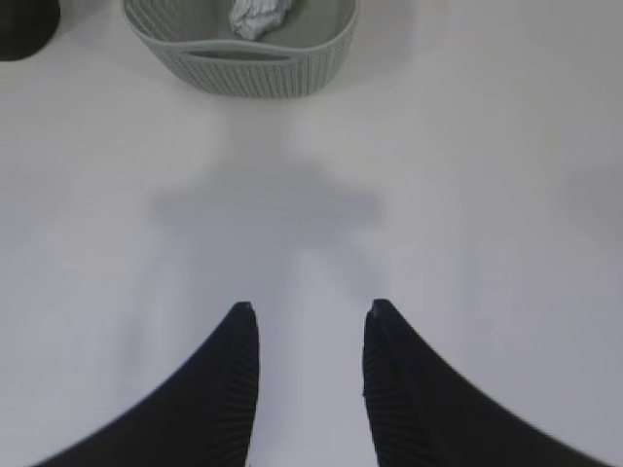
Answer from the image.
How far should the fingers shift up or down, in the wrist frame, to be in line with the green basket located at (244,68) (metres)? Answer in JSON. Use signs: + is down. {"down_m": -0.032}
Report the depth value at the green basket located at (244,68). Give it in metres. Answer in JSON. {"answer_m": 0.307}
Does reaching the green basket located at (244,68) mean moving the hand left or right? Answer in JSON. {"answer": "left"}
